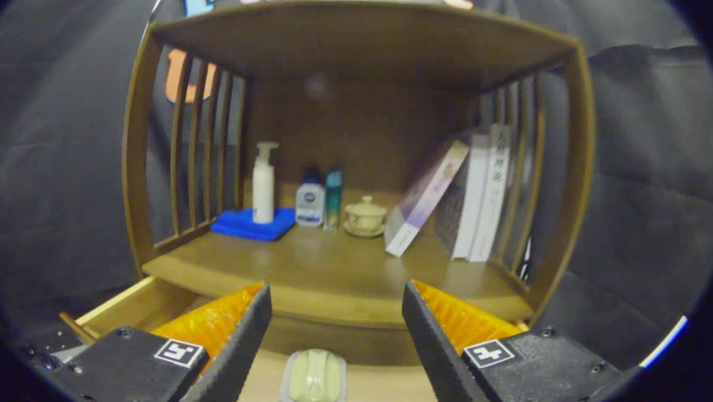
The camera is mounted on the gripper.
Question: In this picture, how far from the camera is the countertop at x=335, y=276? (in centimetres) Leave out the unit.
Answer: 36.6

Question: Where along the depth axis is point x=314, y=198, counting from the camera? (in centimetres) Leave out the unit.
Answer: 56.0

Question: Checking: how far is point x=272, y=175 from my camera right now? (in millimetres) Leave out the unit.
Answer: 526

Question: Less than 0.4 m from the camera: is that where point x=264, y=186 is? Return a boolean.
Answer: False

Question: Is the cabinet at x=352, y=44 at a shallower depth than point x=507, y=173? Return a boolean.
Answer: True

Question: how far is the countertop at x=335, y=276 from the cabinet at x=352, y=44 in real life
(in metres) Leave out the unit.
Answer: 0.381

